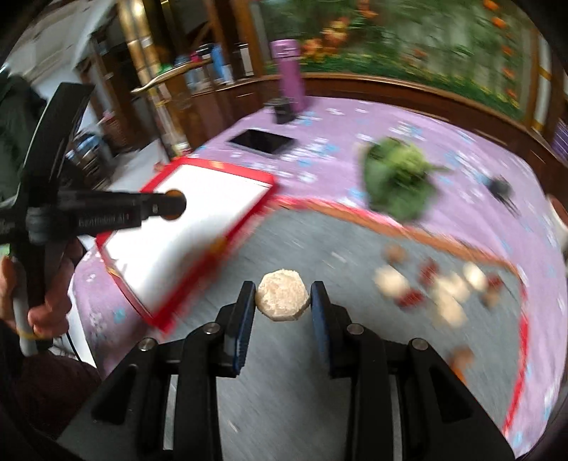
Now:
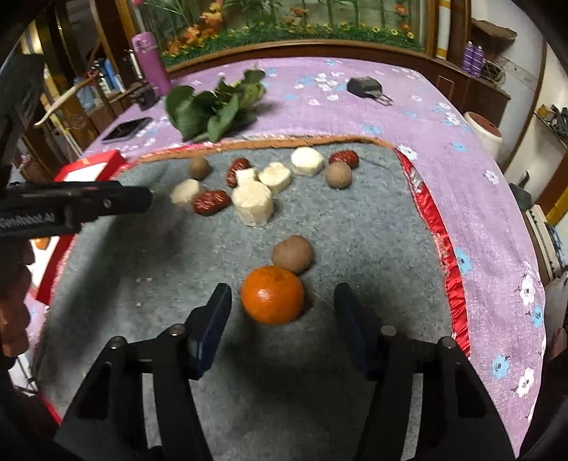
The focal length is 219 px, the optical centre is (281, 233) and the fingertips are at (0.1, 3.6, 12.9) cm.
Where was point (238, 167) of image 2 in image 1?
[432, 270]
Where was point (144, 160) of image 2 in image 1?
[317, 208]
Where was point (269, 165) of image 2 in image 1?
[451, 274]
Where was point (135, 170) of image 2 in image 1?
[306, 215]
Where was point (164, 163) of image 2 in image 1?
[345, 223]
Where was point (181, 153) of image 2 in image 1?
[362, 219]
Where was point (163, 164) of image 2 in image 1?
[344, 224]
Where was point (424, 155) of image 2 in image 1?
[530, 279]
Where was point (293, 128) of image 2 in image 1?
[460, 232]
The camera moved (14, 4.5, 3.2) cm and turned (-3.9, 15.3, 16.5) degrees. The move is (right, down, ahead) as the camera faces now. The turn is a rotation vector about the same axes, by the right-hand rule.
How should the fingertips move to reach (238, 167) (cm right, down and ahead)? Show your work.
Match in image 1: (432, 270)
Lens distortion: too large to triangulate
Estimated depth ≈ 18.3 cm
Right of the camera ≈ -3.7 cm
Down from the camera ≈ -5.8 cm
Offset = (right, down, depth) - fingertips = (-3.7, -5.8, 18.3) - (0.1, 3.6, 12.9) = (-3.8, -9.4, 5.4) cm
Between the fingers? no
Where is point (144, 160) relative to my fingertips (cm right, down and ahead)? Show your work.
Match in image 1: (317, 208)
Lens distortion: too large to triangulate
Estimated depth ≈ 23.1 cm
Right of the camera ≈ -17.7 cm
Down from the camera ≈ -9.4 cm
Offset = (right, down, depth) - fingertips = (-17.7, -9.4, 23.1) - (0.1, 3.6, 12.9) = (-17.8, -13.0, 10.2) cm
Between the fingers? no
